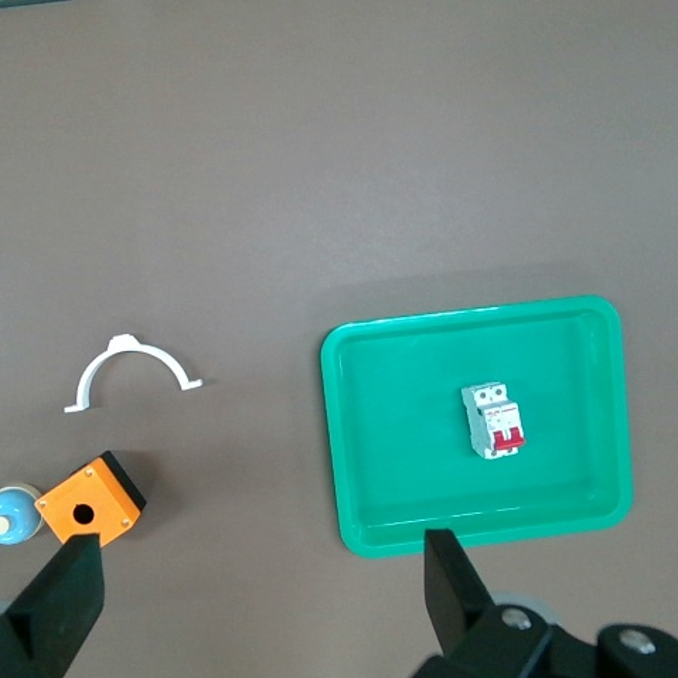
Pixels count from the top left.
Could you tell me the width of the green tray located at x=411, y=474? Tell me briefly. The green tray located at x=411, y=474: about 13.0 inches.
